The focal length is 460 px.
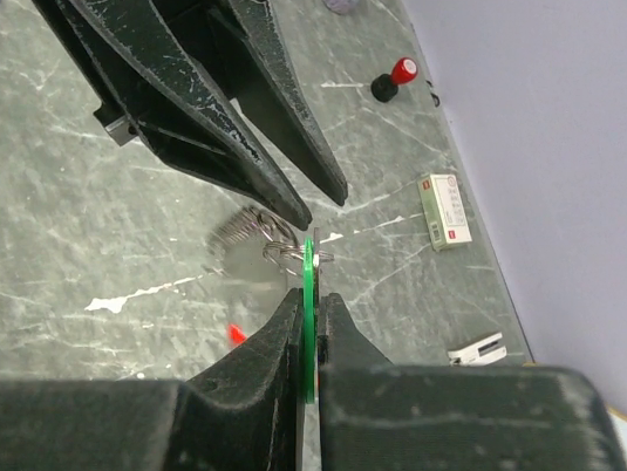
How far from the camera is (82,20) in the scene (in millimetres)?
147

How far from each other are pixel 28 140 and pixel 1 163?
0.036 metres

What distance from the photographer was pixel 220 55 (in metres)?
0.195

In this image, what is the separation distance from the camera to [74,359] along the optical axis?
46.0cm

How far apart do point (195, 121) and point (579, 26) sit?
63.3cm

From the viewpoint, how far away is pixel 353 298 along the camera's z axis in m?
0.626

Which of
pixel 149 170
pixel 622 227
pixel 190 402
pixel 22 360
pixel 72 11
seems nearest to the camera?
pixel 190 402

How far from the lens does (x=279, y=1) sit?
0.692 metres

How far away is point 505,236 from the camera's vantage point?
2.542ft

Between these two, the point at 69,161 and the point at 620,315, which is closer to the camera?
the point at 69,161

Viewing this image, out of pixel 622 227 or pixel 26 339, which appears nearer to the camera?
pixel 26 339

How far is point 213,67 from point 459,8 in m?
0.689

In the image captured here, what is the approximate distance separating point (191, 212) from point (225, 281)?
0.091m

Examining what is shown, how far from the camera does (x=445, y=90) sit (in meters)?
0.811

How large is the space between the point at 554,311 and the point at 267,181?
0.707 metres

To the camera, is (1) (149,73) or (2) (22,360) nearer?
(1) (149,73)

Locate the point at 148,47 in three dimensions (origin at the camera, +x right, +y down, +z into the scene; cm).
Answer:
(-5.1, -5.9, 14.6)

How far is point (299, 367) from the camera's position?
8.6 cm

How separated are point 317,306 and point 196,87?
3.31 inches

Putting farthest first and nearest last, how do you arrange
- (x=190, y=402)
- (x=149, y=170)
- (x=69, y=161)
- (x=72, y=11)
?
(x=149, y=170) > (x=69, y=161) > (x=72, y=11) > (x=190, y=402)

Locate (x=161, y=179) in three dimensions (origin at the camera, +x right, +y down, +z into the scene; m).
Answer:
(-0.177, -0.064, 0.544)

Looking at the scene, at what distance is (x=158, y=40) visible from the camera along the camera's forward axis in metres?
0.147

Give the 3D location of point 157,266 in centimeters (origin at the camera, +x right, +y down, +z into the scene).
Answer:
(-17.3, 3.5, 51.9)
